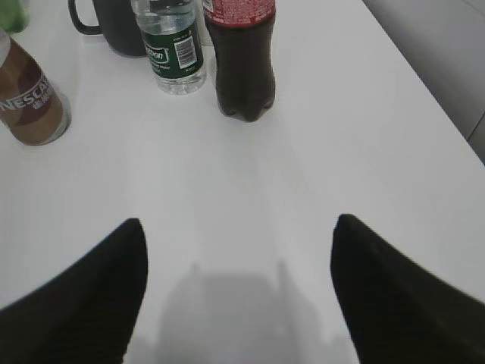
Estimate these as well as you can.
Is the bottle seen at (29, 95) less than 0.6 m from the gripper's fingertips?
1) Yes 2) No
1
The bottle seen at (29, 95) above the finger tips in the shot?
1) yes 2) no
1
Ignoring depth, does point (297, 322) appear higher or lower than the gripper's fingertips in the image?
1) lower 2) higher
1
